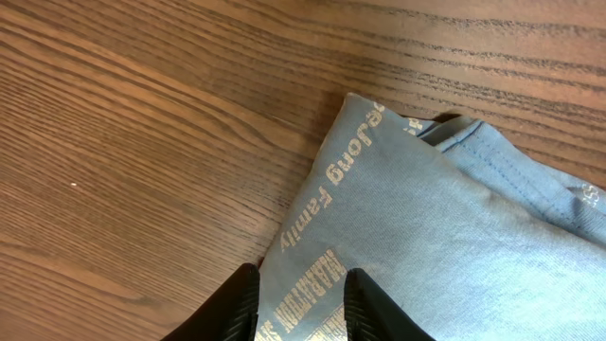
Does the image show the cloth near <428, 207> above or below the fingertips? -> Above
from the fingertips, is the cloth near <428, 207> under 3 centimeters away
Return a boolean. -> False
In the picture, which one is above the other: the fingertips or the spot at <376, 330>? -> The fingertips
